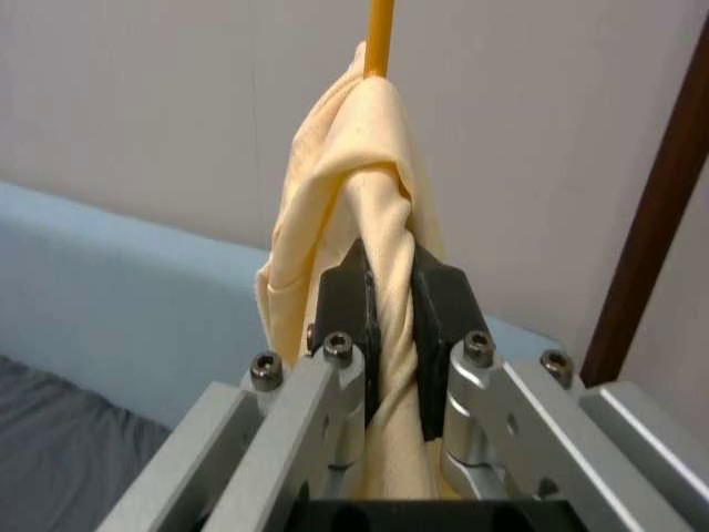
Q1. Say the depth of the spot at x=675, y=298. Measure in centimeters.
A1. Around 58.9 centimeters.

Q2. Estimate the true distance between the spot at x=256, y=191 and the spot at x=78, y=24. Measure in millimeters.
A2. ~448 millimeters

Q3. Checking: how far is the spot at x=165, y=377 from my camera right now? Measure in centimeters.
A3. Roughly 90.0 centimeters from the viewpoint.

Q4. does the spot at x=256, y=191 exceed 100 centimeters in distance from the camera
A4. no

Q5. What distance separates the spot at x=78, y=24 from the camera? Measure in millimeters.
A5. Estimated at 747 millimeters.

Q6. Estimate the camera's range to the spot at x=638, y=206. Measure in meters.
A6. The camera is 0.574 meters from the spot at x=638, y=206.

